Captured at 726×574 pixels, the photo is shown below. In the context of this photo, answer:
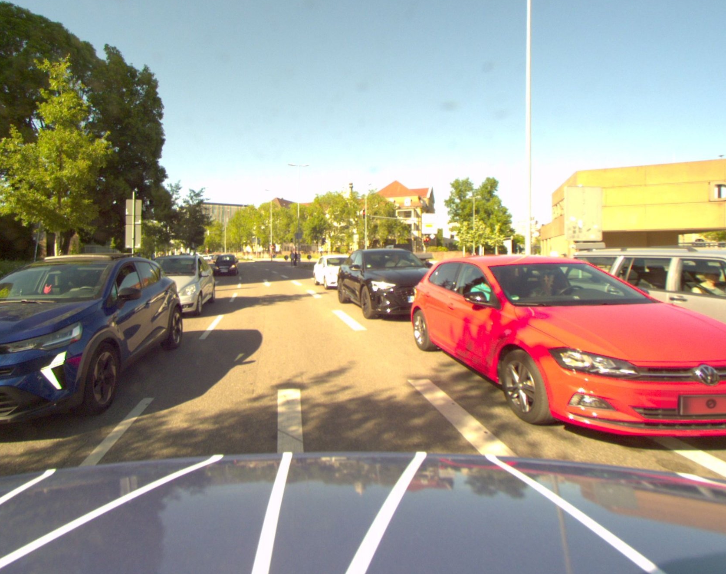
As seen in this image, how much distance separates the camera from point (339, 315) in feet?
35.2

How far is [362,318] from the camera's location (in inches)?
401

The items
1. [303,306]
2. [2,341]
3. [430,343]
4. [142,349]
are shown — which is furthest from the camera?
[303,306]

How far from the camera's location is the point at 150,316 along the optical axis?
5026 mm

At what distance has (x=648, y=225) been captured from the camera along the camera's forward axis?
32.7 metres

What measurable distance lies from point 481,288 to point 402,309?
3.84 meters

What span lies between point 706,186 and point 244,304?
33604 millimetres

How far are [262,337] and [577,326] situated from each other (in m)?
5.45

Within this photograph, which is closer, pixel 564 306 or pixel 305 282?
pixel 564 306

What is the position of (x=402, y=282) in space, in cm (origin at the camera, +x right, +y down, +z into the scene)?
(74, -13, 887)

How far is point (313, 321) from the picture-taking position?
9.60 meters

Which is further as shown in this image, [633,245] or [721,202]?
[633,245]

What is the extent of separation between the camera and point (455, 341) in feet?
16.3

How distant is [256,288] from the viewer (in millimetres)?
18222

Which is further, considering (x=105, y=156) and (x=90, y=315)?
(x=105, y=156)

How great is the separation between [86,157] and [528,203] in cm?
1401

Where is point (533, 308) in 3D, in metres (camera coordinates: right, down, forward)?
(1.93, 0.23, 5.22)

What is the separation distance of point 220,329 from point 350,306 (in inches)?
184

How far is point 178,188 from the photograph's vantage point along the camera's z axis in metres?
19.6

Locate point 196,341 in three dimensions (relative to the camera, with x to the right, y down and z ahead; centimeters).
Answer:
(-329, 108, 734)

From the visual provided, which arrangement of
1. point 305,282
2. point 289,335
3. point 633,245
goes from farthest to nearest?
point 633,245 → point 305,282 → point 289,335

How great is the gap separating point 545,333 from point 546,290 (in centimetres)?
108

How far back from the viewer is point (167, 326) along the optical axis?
18.7ft
